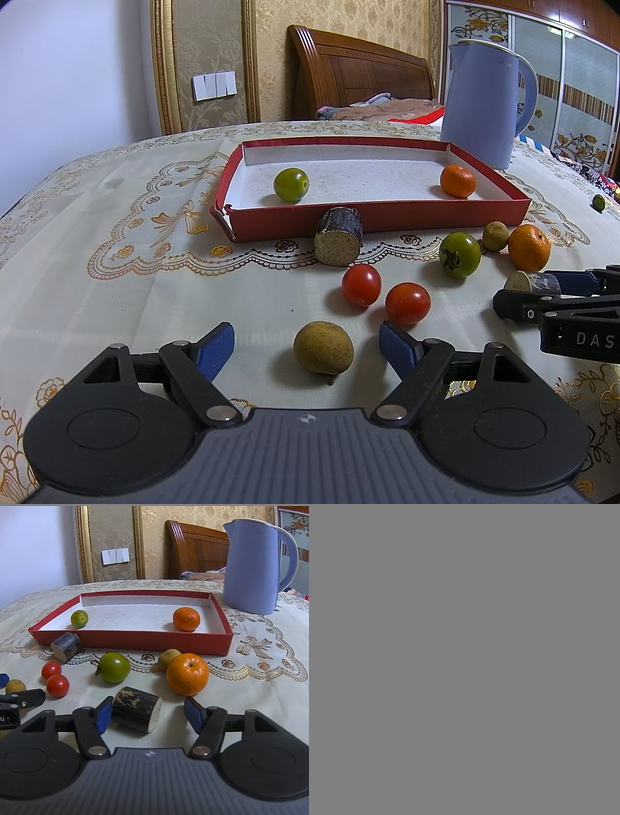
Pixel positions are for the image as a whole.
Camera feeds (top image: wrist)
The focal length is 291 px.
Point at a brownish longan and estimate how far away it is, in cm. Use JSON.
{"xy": [323, 348], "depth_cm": 13.2}
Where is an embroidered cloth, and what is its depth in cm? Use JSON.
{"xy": [116, 294], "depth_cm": 18.6}
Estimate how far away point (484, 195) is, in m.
0.32
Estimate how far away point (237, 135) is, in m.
0.55
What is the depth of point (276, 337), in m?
0.16
